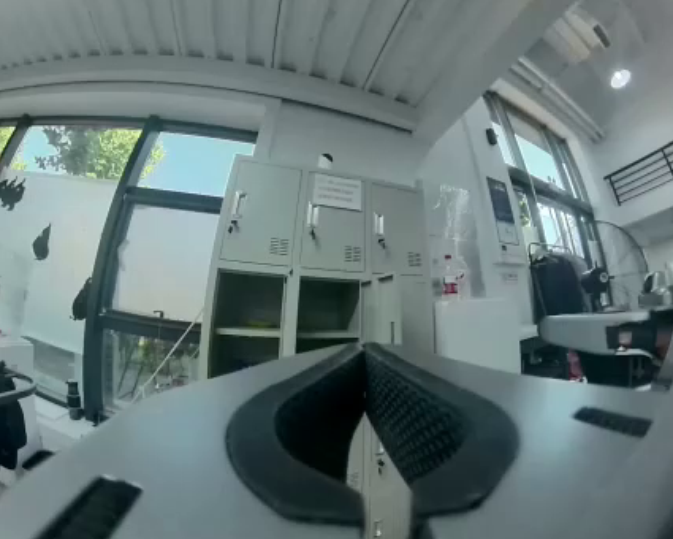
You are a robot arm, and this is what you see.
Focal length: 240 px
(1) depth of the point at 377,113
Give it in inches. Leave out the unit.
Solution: 62.9
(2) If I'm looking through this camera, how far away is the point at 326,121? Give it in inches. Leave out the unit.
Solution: 61.7
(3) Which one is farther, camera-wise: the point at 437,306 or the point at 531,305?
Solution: point at 531,305
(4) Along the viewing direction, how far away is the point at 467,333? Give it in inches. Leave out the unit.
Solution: 38.5
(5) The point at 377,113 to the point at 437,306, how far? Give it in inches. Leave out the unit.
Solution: 59.6
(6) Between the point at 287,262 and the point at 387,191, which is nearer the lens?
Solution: point at 287,262
